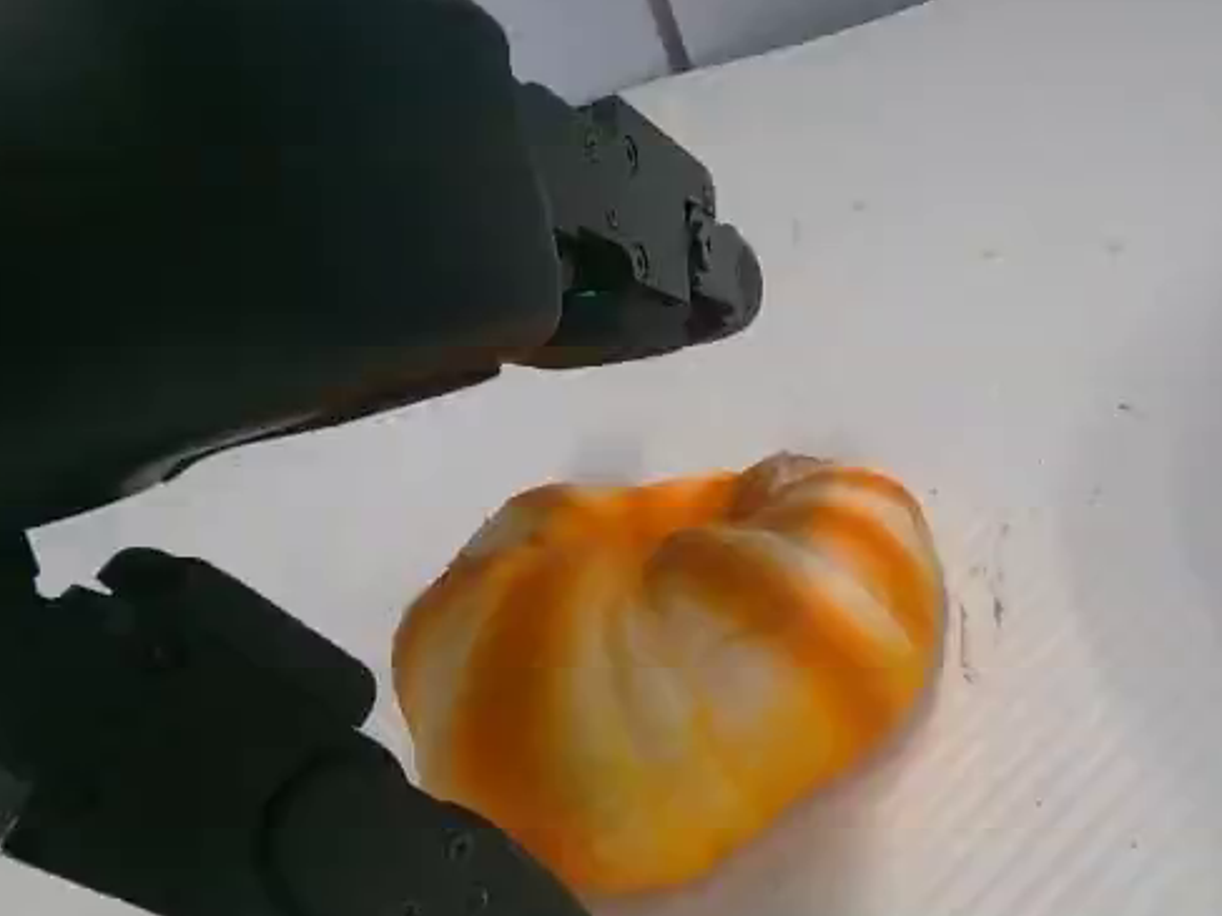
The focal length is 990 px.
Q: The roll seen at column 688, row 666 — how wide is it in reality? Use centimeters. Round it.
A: Approximately 10 cm
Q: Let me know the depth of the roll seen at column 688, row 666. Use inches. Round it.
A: Approximately 7 in
